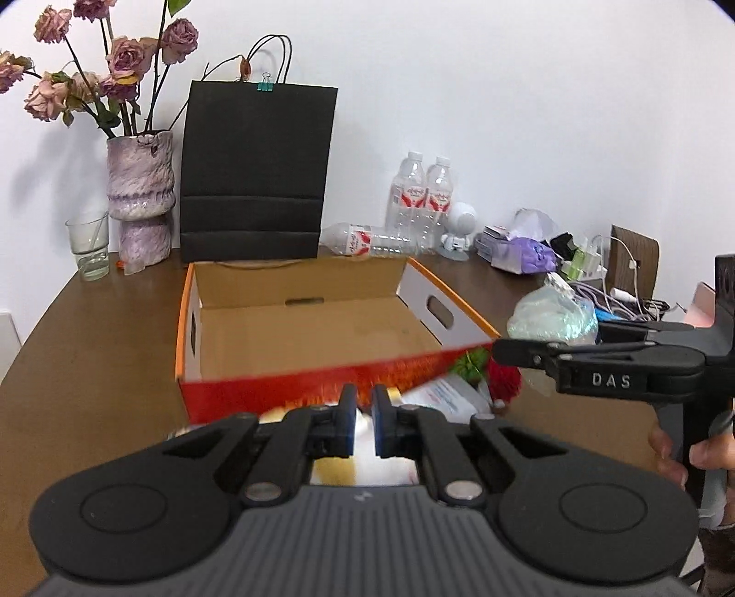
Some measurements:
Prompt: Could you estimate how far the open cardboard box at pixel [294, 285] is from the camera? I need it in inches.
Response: approx. 19.4 inches

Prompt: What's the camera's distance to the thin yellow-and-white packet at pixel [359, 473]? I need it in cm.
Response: approx. 21.9 centimetres

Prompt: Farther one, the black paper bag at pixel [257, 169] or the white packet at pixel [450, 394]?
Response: the black paper bag

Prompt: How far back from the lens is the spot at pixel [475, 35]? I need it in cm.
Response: approx. 58.3 centimetres

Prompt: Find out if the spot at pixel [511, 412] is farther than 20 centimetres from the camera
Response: yes

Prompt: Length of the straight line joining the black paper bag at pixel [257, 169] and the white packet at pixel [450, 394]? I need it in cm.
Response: approx. 46.2 centimetres

